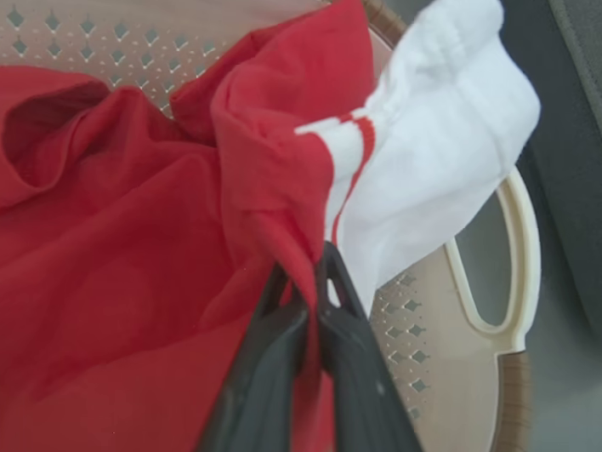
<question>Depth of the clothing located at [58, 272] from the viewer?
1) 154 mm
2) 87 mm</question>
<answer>1</answer>
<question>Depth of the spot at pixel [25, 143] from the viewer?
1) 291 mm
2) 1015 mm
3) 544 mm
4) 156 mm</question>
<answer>4</answer>
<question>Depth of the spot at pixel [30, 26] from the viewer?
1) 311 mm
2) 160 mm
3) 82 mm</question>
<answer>2</answer>
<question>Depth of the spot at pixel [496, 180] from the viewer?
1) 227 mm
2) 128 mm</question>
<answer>2</answer>
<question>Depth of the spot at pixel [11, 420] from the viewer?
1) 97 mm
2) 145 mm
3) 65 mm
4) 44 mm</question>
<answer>2</answer>
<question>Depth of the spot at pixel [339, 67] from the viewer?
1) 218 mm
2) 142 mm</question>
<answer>2</answer>
